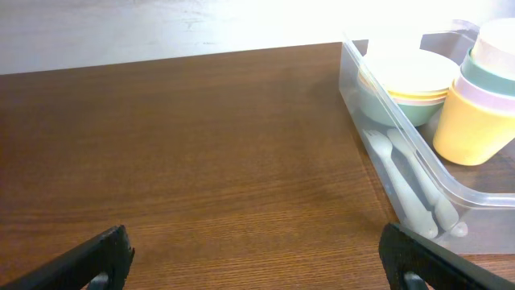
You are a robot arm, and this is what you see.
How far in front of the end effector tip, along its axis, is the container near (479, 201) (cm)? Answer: Looks like 6.0 cm.
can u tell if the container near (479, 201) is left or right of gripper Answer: The container near (479, 201)? right.
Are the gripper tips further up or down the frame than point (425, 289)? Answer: In the frame, the gripper tips appear further up.
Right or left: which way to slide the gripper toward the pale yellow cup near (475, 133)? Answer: Right for the pale yellow cup near (475, 133).
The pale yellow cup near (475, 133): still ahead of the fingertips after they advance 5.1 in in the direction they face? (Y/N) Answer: Y
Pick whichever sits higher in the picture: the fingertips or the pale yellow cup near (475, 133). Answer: In the picture, the pale yellow cup near (475, 133) appears higher than the fingertips.
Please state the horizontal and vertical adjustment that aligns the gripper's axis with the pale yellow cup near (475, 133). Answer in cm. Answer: It's 22.0 cm right and 3.2 cm down in the gripper's frame.
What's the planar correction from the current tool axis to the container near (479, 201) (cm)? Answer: In the gripper's frame, pointing the fingers straight at the container near (479, 201) calls for a shift of 13.9 cm right and 3.0 cm down.
